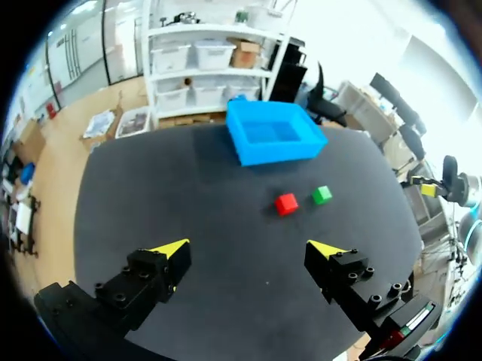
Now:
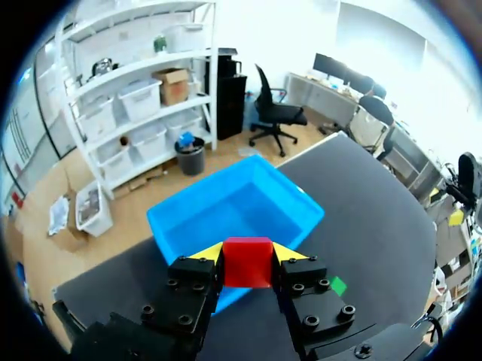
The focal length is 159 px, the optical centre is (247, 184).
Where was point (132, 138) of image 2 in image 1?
[194, 82]
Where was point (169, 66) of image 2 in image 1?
[242, 37]
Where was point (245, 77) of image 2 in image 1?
[305, 69]
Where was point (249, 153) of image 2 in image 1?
hidden
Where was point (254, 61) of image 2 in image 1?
[318, 58]
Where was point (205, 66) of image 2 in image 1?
[274, 47]
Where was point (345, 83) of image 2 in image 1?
[393, 108]
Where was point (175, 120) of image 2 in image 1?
[233, 82]
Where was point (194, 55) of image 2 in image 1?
[268, 35]
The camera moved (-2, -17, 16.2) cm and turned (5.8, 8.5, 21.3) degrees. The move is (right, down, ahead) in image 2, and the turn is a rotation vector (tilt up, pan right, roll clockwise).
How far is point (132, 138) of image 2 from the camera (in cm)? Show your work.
Same point in image 1: (194, 82)
Lens distortion: too large to triangulate
Depth ≈ 99.8 cm
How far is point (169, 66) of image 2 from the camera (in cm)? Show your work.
Same point in image 1: (242, 37)
Lens distortion: too large to triangulate
Depth ≈ 103.2 cm
